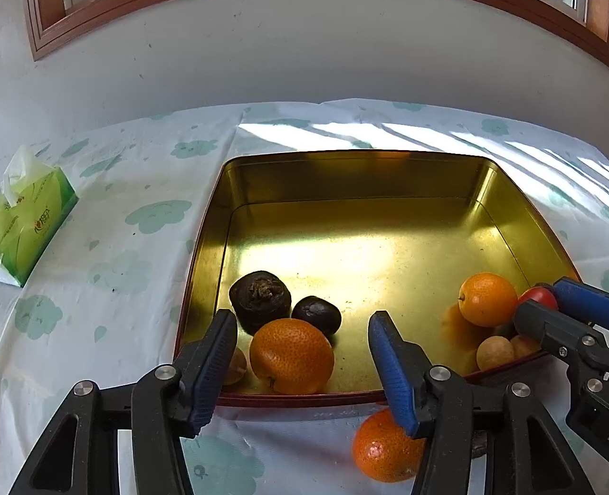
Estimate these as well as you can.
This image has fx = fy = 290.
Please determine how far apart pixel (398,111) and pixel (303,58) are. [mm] 230
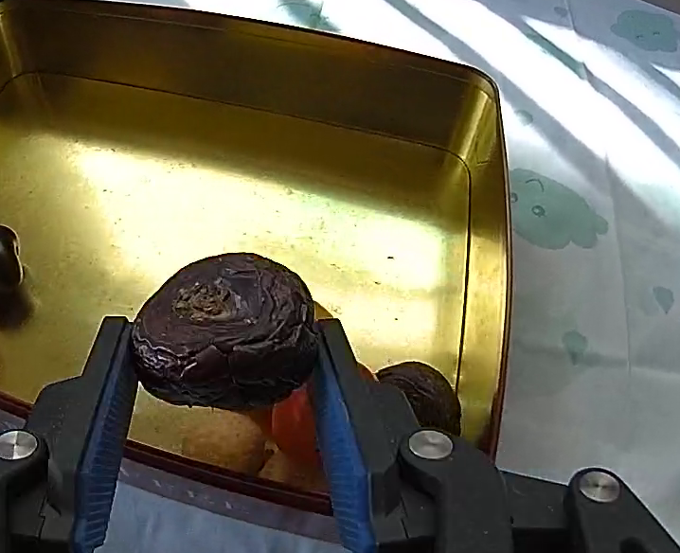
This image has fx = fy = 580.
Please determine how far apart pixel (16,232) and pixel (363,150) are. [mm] 154
